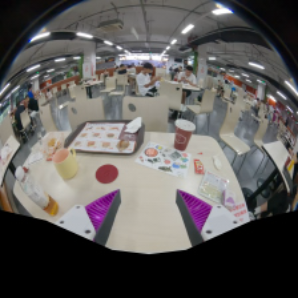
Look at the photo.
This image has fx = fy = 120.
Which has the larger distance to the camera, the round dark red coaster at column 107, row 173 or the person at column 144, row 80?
person

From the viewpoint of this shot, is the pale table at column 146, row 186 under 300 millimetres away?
Nope

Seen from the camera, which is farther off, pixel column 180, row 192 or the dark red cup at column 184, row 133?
dark red cup at column 184, row 133

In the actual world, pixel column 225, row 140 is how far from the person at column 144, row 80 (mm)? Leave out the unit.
2043

